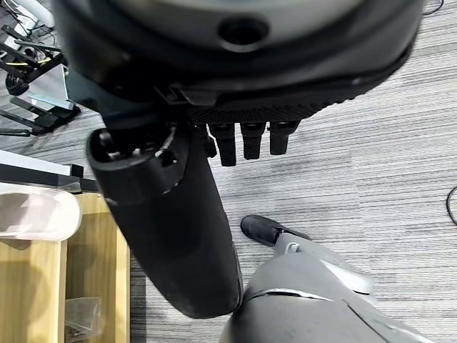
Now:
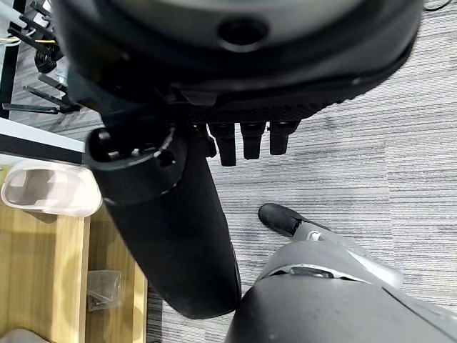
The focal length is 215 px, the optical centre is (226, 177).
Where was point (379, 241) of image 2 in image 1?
[354, 244]
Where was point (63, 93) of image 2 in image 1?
[36, 115]
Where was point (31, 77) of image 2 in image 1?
[2, 99]
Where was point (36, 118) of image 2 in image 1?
[5, 141]
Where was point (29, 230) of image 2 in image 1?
[1, 259]
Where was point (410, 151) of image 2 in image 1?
[374, 159]
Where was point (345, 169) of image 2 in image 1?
[318, 178]
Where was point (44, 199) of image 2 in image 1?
[17, 224]
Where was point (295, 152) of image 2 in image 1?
[271, 165]
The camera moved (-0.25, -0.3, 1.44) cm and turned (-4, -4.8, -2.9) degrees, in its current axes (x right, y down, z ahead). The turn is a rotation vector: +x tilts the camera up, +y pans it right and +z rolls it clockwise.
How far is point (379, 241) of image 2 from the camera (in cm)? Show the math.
Match in image 1: (354, 244)
Lens distortion: small
With the camera's turn undone = (354, 244) rotated by (4, 4.8, 2.9) degrees = (373, 238)
Shift in x = 373 - 379 = -6 px, too small to triangulate
Depth ≈ 49.3 cm
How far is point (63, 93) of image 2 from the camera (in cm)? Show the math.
Match in image 1: (36, 115)
Lens distortion: small
With the camera's turn undone = (36, 115) rotated by (4, 4.8, 2.9) degrees = (66, 94)
Shift in x = 66 - 63 = 3 px, too small to triangulate
Depth ≈ 88.2 cm
